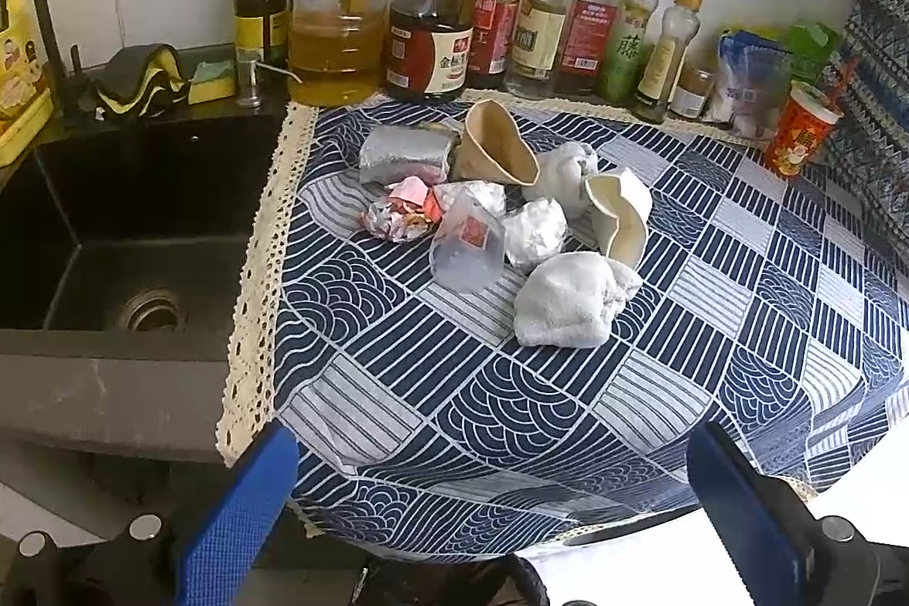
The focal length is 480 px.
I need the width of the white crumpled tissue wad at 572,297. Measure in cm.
6.9 centimetres.

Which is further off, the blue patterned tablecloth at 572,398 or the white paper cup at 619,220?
The white paper cup.

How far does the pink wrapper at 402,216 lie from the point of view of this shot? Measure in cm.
36.3 centimetres.

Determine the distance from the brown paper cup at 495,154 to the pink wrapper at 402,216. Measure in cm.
10.2 centimetres.

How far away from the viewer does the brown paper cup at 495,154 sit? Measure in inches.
15.8 inches.

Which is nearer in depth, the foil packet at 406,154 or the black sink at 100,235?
The foil packet.

